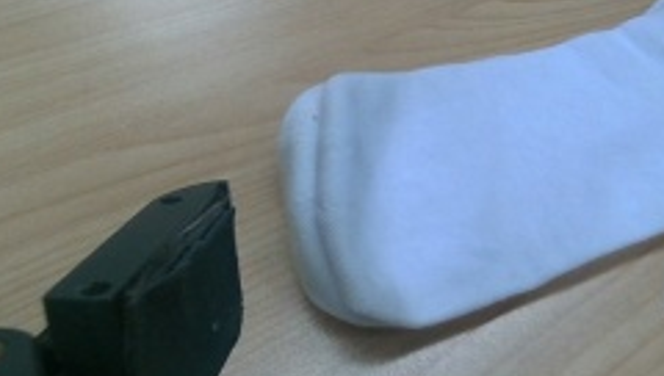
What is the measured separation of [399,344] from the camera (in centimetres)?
15.6

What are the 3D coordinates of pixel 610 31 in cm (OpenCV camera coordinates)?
(10.3, -5.8, 21.4)

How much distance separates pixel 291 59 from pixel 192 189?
0.397 ft

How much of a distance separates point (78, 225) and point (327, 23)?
0.11 meters

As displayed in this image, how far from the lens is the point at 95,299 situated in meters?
0.07

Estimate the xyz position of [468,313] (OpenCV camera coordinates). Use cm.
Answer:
(3.8, 3.5, 16.1)

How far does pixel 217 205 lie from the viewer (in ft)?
0.33

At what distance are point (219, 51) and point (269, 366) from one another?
0.372 ft

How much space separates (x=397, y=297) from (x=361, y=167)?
4.0 cm

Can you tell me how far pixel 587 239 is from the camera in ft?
0.54

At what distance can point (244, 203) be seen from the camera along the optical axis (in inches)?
7.12

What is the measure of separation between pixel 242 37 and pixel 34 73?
0.07m

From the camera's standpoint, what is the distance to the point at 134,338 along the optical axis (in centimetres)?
7.3

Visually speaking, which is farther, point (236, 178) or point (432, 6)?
point (432, 6)

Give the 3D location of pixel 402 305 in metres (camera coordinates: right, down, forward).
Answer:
(0.018, 0.030, 0.150)

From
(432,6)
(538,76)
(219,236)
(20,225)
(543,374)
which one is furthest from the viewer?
(432,6)

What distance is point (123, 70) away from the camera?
21.0 cm

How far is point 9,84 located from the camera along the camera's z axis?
20.5 cm

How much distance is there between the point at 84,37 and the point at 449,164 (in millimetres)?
130

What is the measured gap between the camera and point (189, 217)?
3.64 inches

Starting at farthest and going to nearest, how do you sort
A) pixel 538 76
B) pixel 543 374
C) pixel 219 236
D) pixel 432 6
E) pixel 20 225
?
pixel 432 6 → pixel 538 76 → pixel 20 225 → pixel 543 374 → pixel 219 236

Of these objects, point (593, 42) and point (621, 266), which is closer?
point (621, 266)

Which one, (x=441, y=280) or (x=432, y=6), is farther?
(x=432, y=6)
